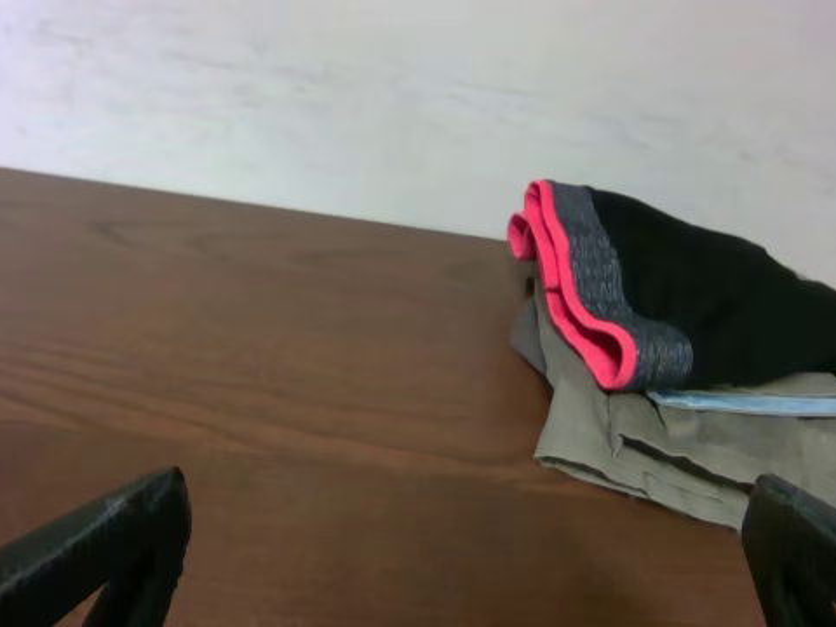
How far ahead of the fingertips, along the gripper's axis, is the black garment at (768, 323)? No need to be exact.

27 cm

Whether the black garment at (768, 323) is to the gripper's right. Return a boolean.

true

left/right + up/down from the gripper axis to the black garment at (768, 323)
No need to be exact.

right 20 cm, down 10 cm

